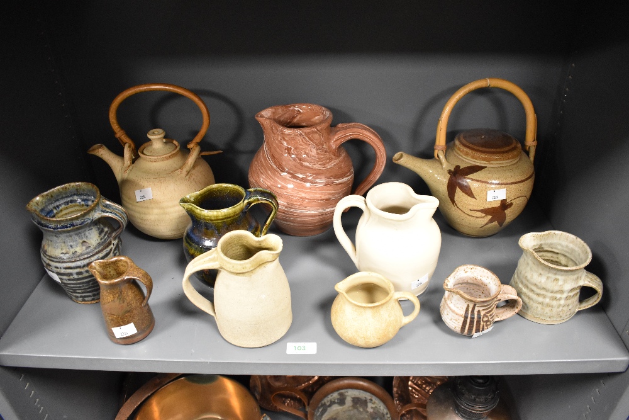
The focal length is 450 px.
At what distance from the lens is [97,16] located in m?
1.06

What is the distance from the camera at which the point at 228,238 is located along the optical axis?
0.84 metres

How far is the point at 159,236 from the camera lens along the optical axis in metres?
1.11

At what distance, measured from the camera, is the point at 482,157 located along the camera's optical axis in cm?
99

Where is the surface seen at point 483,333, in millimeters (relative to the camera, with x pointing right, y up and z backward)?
(330, -241, -879)

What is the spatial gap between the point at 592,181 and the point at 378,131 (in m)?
0.51

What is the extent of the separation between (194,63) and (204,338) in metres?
0.66

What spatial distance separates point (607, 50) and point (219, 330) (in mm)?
962

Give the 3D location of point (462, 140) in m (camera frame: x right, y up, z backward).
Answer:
(0.34, 0.16, -1.03)

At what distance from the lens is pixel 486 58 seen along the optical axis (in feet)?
3.61

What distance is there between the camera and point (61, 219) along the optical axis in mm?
871

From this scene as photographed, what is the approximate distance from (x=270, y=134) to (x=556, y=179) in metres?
0.72

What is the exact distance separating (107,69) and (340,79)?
59 centimetres

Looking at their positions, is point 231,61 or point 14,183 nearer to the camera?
point 14,183

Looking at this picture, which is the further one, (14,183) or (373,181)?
(373,181)

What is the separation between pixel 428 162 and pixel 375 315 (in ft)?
1.36

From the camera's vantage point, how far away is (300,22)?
41.7 inches

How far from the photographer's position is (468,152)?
101 cm

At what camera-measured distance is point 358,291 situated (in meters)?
0.95

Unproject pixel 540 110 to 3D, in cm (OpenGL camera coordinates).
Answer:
(58, 26, -116)
